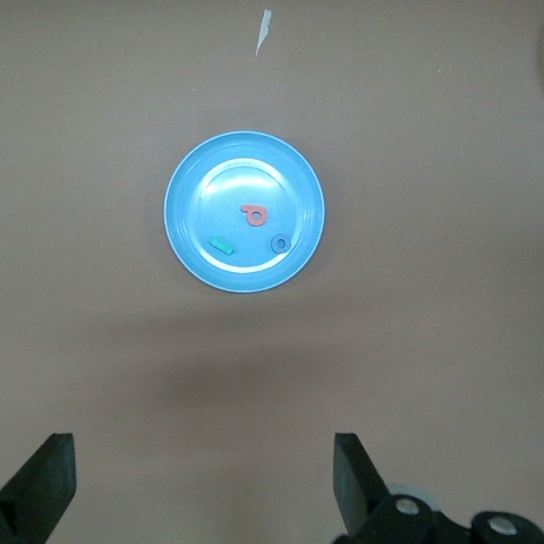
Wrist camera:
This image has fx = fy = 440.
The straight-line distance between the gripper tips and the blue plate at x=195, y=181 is 42.4 cm.
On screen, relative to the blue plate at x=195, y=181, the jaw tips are lower.
